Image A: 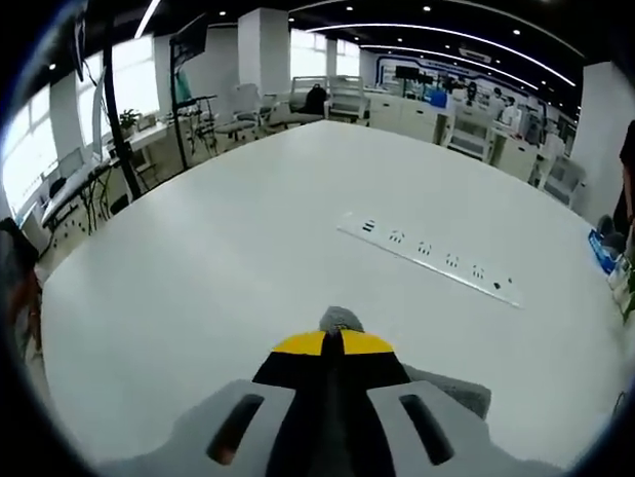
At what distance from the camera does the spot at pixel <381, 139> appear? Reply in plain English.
The spot at pixel <381, 139> sits about 64.3 cm away.
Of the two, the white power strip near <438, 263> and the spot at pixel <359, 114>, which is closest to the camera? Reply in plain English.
The white power strip near <438, 263> is closest.
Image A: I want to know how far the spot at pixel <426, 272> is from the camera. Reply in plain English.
Looks like 23.4 cm.
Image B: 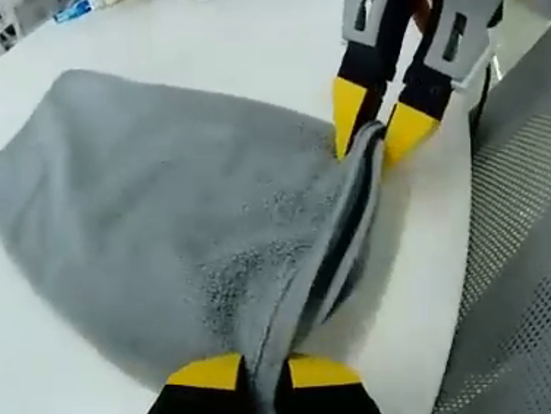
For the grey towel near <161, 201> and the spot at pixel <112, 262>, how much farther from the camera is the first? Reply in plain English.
Estimated 2.2 cm.
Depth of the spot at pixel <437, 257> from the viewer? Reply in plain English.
I'd estimate 15.0 cm.
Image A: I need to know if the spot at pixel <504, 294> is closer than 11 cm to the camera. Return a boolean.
False
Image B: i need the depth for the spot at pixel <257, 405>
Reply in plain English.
I'd estimate 9.8 cm.
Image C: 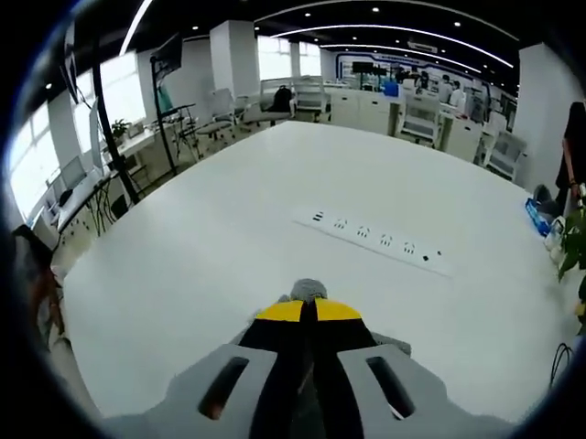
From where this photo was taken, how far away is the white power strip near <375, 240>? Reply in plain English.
I'd estimate 29.9 cm.
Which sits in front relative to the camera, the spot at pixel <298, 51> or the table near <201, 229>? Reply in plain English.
The table near <201, 229>, it seems.
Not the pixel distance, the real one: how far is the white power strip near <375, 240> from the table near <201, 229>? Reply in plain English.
They're about 31.3 cm apart.
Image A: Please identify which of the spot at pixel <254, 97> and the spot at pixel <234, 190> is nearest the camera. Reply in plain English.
Closer: the spot at pixel <234, 190>
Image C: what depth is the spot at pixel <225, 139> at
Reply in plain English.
It's 306.0 cm away.
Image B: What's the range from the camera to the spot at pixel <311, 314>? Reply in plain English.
Its depth is about 13.4 cm.
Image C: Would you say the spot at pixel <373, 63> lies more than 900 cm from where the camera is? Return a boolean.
False
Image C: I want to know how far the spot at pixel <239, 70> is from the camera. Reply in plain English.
Somewhere near 313.3 cm.
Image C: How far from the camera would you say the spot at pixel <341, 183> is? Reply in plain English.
About 43.1 cm from the camera.
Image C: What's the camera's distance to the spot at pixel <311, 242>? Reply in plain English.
Roughly 30.2 cm from the viewpoint.
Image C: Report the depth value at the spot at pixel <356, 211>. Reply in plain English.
35.4 cm, roughly.
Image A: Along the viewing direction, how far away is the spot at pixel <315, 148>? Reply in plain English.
The camera is 55.2 cm from the spot at pixel <315, 148>.
